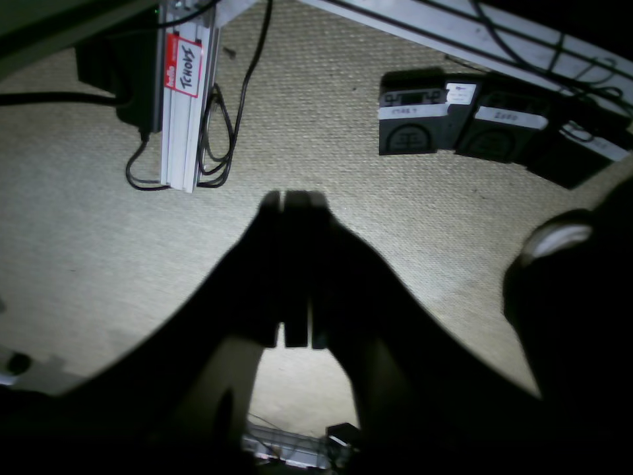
From the viewpoint of this photo, pixel (103, 134) is 0.657 m away.
The range from the camera to pixel (412, 261) is 0.792 m.
Straight-line distance, pixel (483, 115) to pixel (372, 91): 0.167 m.
Depth-wise, of pixel (483, 115) and pixel (208, 138), the nearer is pixel (483, 115).
The straight-line distance between pixel (208, 138) and pixel (436, 122) is 0.381 m.
